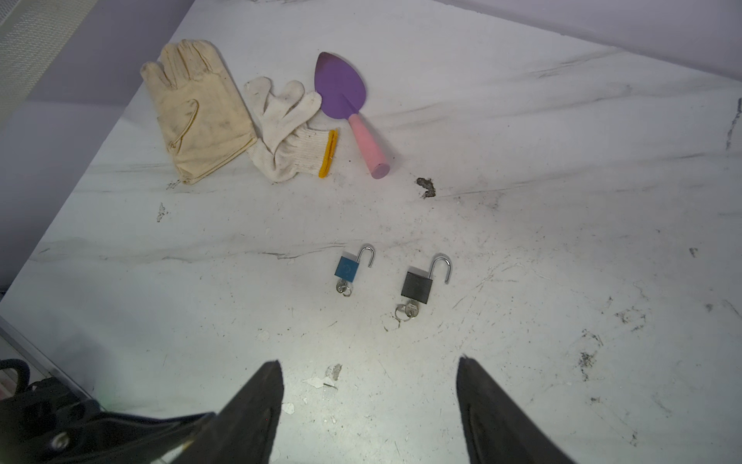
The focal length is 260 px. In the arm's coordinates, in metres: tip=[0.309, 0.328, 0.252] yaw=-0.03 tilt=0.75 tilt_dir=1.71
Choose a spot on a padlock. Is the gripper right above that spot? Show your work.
Padlock: pixel (346, 269)
Spot straight below the gripper: (393, 322)
Offset right in the picture ≈ -0.056 m
Offset up in the picture ≈ 0.059 m
Picture right, in the arm's axes = (cos(yaw), sin(yaw)) = (cos(-0.03), sin(-0.03)) = (1.000, -0.030)
Picture up, in the arm's axes = (-sin(yaw), cos(yaw)) = (0.030, 1.000)
Move = offset right × picture right + offset up × picture up = -0.056 × (1.000, -0.030) + 0.059 × (0.030, 1.000) = (-0.054, 0.061) m
Goal = tip + move = (0.309, 0.328) + (-0.054, 0.061) = (0.255, 0.389) m
Length of the move = √((-0.054)² + 0.061²) = 0.081 m
Lined up (within 0.02 m)? 0.081 ≥ 0.02, so no
